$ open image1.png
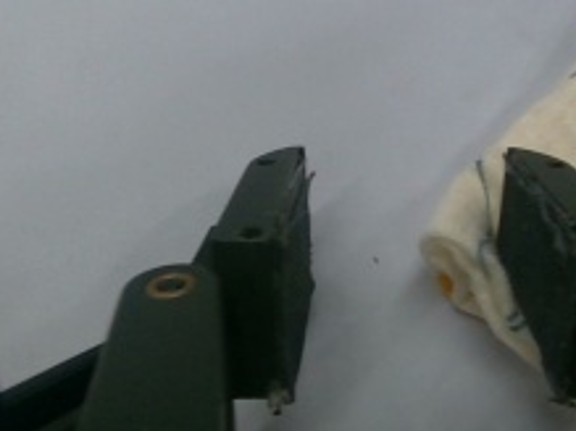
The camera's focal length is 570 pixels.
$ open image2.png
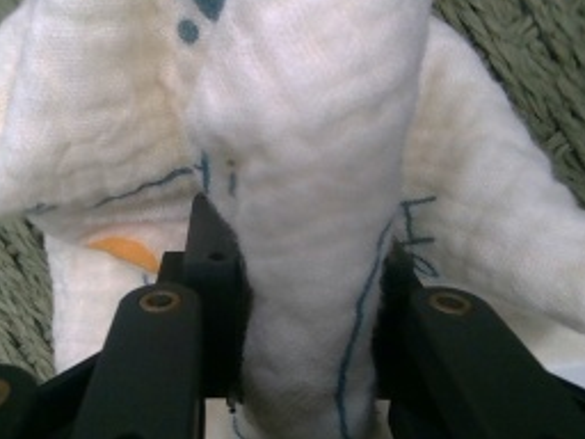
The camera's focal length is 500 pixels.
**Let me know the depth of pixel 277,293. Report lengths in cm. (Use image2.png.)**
~7.7 cm

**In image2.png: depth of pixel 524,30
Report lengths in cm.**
~10.8 cm

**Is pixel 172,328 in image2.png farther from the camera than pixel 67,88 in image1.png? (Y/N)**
N

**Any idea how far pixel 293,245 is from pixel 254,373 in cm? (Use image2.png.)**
~2.3 cm

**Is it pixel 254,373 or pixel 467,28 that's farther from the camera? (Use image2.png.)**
pixel 467,28

